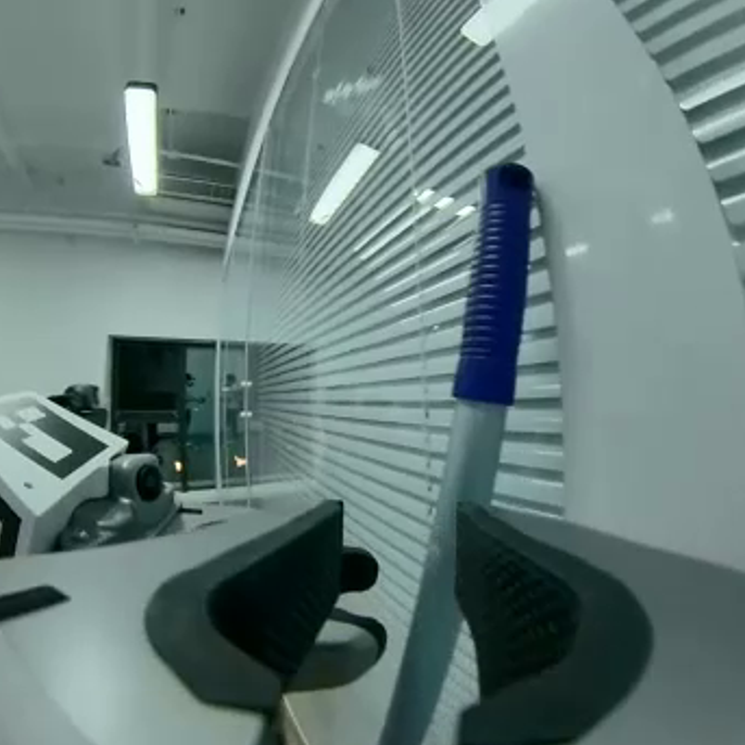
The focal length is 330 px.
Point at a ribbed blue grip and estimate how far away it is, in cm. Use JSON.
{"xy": [494, 326], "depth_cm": 14.1}
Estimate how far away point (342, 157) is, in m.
0.52
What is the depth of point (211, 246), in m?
3.39
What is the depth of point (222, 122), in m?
2.61
